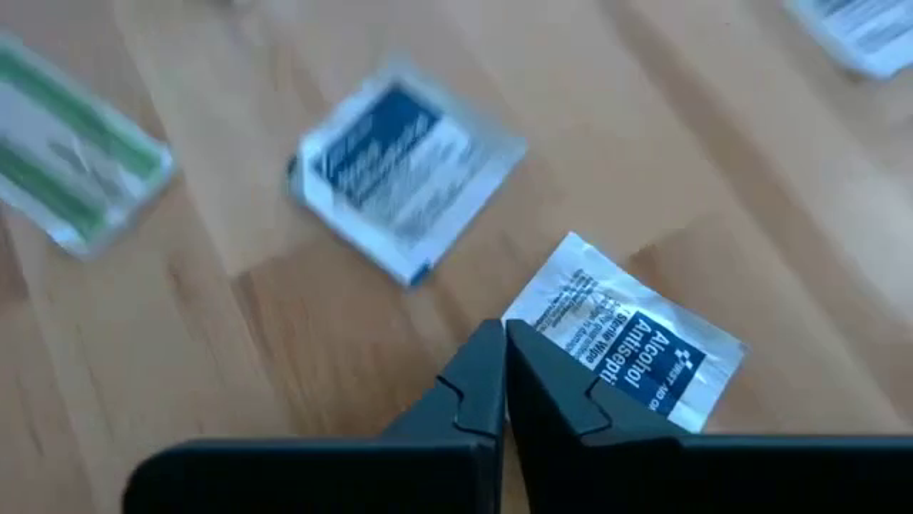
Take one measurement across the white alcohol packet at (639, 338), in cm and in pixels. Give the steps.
Actual span ~ 5.6 cm
Edges: (535, 274), (722, 389)
Span in the image = sqrt((722 - 535)**2 + (389 - 274)**2) = 220 px
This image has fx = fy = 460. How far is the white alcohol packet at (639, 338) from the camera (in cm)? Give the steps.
Depth = focal length * actual span / span in the image = 460 * 5.6 / 220 = 11.7 cm
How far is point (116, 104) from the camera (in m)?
0.130
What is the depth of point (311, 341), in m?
0.116
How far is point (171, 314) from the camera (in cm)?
11.5
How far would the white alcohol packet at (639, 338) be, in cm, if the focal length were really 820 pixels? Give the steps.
Depth = focal length * actual span / span in the image = 820 * 5.6 / 220 = 20.9 cm
